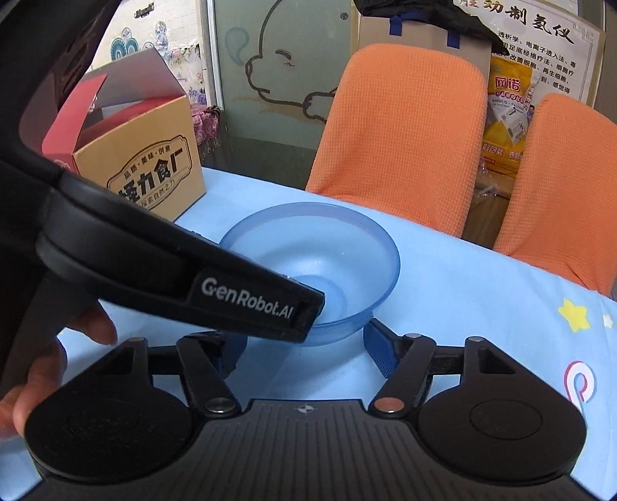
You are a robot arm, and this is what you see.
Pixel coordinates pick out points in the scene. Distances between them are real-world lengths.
[request] From the spot at (484, 323), how far is the spot at (96, 344)? Roughly is fine. Tell me briefly.
[reply] ~27 cm
[request] For this image, is the spot at (484, 323) less than 41 cm away from the camera?
[reply] Yes
[request] Depth estimate for the spot at (359, 76), please. Roughly is fine. Tell me briefly.
[reply] Somewhere near 56 cm.
[request] what depth is the spot at (96, 344) at
Roughly is fine. Answer in a sentence.
[reply] The camera is 16 cm from the spot at (96, 344).
[request] Which of the spot at (328, 34) and the spot at (275, 249) is at the greater distance from the camera? Answer in a sentence.
[reply] The spot at (328, 34) is further away.
[request] Please report the distance between the lens and the spot at (352, 306). Roughly is fine. Tell me briefly.
[reply] 16 cm, roughly.
